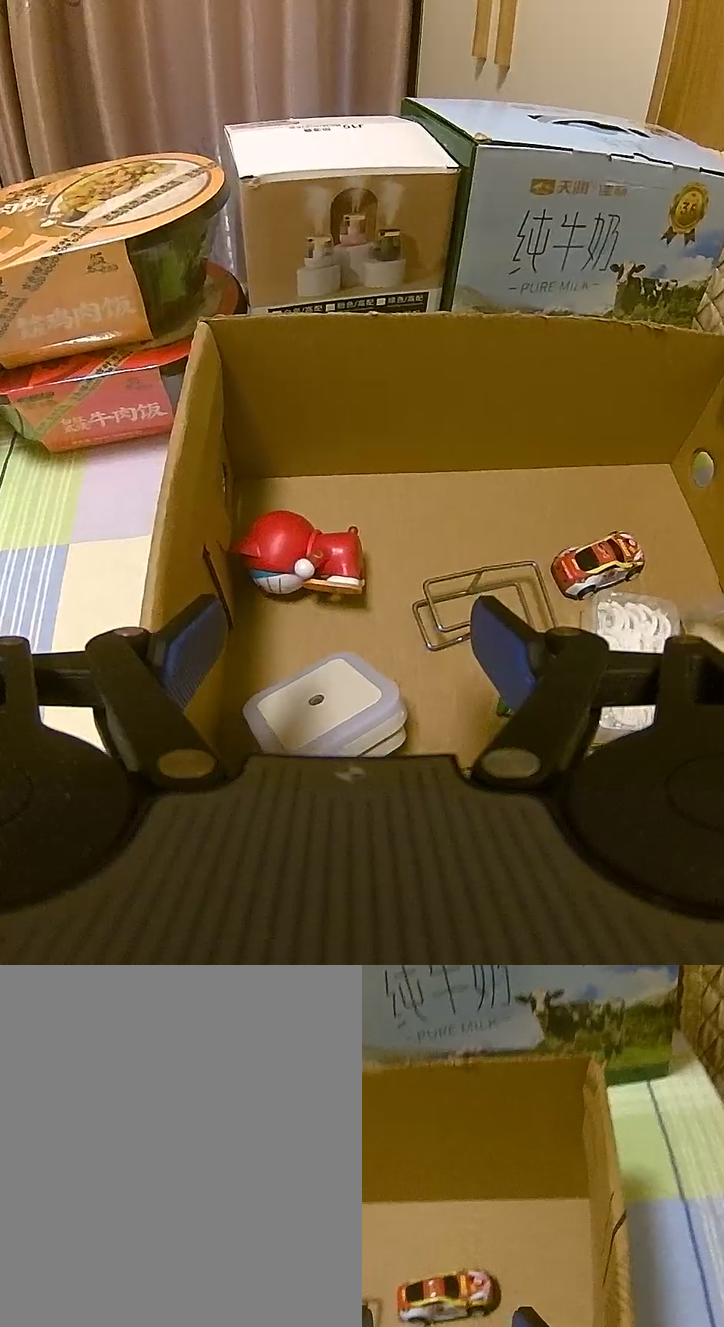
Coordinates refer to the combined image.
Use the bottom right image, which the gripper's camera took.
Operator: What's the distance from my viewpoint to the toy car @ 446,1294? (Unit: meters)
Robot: 0.281m
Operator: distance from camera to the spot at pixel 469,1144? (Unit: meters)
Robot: 0.308m
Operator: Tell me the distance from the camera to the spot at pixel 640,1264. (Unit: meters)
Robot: 0.314m
